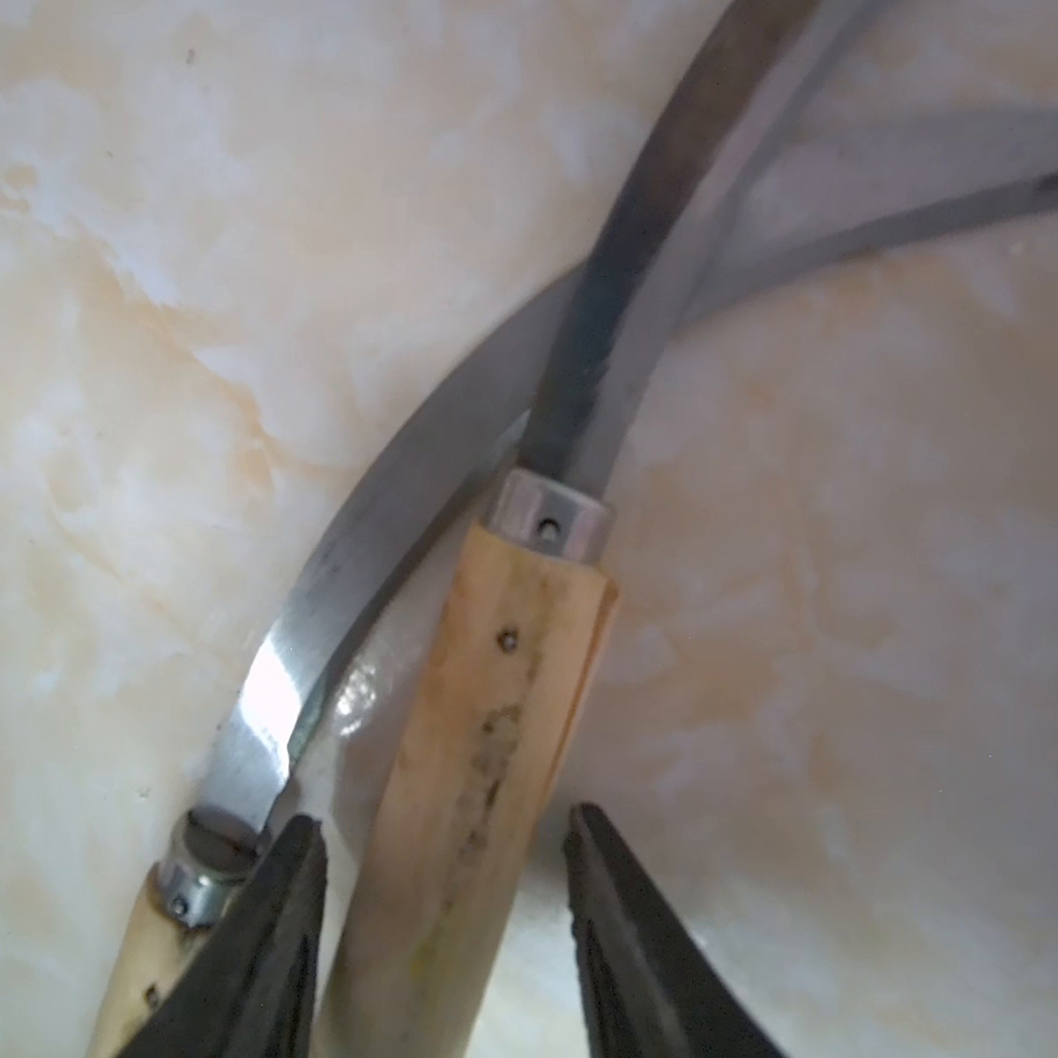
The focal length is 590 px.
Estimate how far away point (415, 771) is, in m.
0.079
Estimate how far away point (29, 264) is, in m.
0.106
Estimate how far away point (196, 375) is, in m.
0.102
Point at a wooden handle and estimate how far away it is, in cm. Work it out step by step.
Pixel: (528, 611)
Opposite edges: (387, 784), (532, 833)
Size in pixels = sqrt((532 - 387)^2 + (833 - 784)^2) = 153 px
Physical size: about 2.0 cm
Depth = focal length * physical size / size in pixels = 590 * 2.0 / 153 = 7.7 cm
